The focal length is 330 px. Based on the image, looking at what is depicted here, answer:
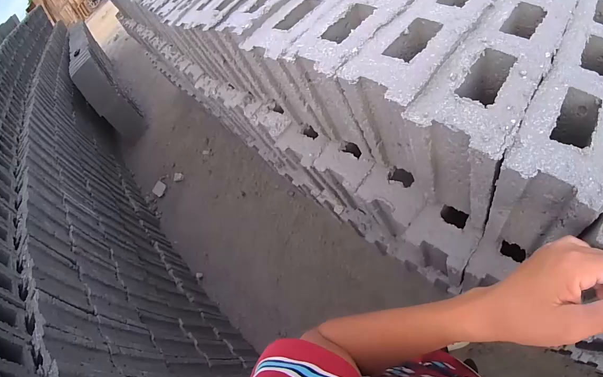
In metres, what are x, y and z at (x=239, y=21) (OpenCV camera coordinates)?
(-0.114, -0.255, 0.462)

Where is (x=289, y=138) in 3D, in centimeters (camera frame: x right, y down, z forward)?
(-2.2, -8.9, 59.1)

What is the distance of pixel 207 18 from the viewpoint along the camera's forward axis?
52.4 centimetres

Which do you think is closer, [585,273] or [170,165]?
[585,273]

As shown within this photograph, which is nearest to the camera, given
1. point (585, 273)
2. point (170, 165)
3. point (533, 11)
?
point (585, 273)

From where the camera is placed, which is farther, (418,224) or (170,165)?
(170,165)

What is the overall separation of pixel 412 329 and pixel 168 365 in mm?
846

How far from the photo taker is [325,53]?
0.347m

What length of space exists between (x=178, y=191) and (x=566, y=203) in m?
2.124

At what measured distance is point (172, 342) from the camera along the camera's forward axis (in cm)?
94.6

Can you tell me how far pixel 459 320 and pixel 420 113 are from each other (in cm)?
18.0

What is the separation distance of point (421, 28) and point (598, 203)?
282 millimetres

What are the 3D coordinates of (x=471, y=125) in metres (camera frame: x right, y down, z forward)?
(0.141, -0.053, 0.243)

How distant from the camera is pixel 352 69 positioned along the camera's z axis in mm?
322

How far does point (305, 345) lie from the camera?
220mm

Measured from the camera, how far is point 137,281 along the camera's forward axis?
112.9 cm

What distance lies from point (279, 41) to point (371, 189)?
0.821 feet

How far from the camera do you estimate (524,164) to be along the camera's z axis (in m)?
0.212

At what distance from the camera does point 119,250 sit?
118.7 cm

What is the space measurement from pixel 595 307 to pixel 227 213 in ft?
5.752

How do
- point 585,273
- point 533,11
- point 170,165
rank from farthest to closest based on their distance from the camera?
point 170,165 > point 533,11 > point 585,273

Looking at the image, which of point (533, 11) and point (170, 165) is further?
point (170, 165)

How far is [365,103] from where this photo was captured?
35.0 centimetres
